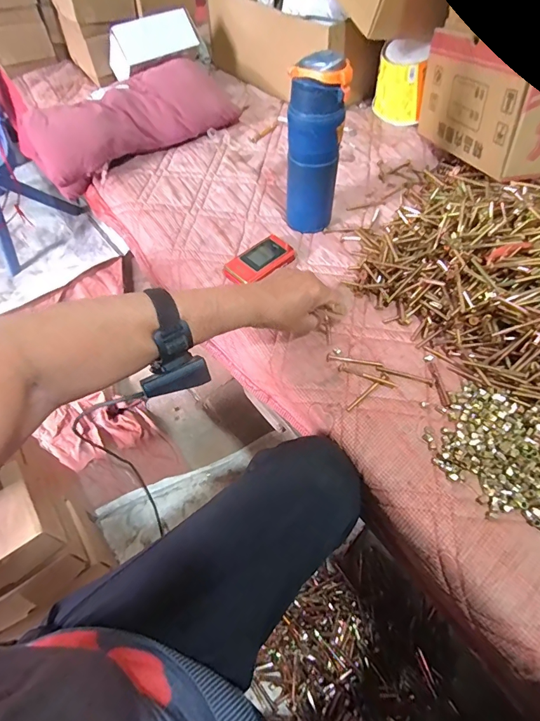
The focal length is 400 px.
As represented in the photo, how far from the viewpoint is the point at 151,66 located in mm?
811

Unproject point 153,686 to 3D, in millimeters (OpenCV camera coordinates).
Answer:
(-95, 267, 324)

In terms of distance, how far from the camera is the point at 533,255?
477 millimetres

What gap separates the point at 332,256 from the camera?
0.610 metres

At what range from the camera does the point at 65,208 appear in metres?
1.339

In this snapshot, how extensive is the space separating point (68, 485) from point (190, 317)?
0.592 metres

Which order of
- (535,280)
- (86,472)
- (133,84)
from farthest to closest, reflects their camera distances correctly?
(86,472)
(133,84)
(535,280)

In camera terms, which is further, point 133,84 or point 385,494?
point 133,84

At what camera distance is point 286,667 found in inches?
27.69

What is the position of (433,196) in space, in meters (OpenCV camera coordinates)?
(0.269, -0.269, 0.651)

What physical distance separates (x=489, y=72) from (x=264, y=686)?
106.0 centimetres

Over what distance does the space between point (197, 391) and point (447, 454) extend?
727mm

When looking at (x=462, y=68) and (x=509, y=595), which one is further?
(x=462, y=68)

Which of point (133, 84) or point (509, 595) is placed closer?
point (509, 595)

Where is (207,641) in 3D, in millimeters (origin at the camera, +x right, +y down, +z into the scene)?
(-60, 268, 378)

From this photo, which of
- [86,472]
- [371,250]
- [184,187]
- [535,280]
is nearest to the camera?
[535,280]

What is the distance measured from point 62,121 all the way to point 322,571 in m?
0.966

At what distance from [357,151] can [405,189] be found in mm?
139

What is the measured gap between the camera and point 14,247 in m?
1.292

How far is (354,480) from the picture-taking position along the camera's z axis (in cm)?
42.5

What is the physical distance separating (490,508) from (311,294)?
29.0 cm

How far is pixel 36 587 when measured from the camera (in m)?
0.589

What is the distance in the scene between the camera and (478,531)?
0.389 meters
